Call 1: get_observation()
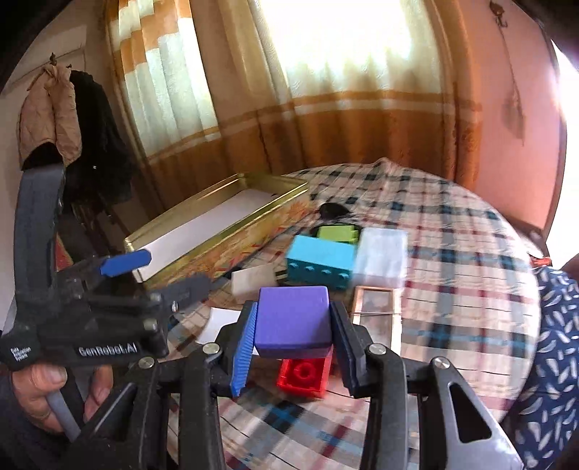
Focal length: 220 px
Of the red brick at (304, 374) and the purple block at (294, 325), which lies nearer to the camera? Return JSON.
{"value": "purple block"}
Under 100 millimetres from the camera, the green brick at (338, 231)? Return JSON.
{"value": false}
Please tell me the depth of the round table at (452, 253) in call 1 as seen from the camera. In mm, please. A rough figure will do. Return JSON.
{"value_mm": 209}
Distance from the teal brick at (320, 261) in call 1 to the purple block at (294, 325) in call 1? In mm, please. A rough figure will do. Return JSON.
{"value_mm": 106}
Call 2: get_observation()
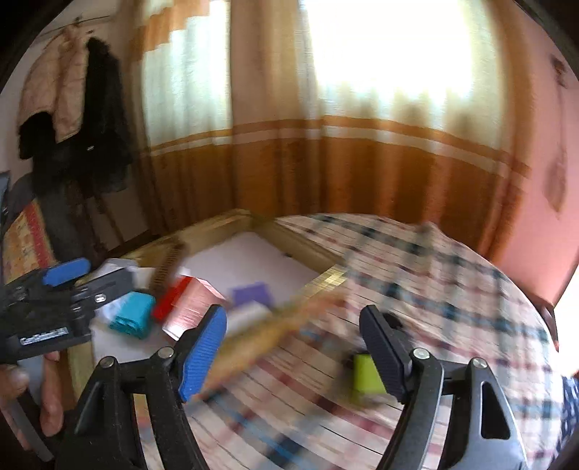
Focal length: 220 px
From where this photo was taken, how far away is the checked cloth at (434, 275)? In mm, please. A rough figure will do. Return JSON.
{"value_mm": 258}
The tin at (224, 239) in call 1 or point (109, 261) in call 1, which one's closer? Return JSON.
{"value": "point (109, 261) in call 1"}
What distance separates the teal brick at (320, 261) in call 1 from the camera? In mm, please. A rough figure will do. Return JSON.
{"value_mm": 204}
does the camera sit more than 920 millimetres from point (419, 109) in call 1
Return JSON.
{"value": false}
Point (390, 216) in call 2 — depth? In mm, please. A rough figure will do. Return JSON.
{"value_mm": 616}
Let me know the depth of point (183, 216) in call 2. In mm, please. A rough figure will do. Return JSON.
{"value_mm": 1248}
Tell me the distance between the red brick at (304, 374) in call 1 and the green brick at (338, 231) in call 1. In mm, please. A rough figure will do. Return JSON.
{"value_mm": 160}
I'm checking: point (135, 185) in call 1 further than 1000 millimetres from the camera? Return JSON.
{"value": true}
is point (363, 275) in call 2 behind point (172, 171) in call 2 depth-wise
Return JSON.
{"value": false}
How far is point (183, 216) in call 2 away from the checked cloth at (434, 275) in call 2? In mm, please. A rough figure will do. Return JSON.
{"value_mm": 1333}
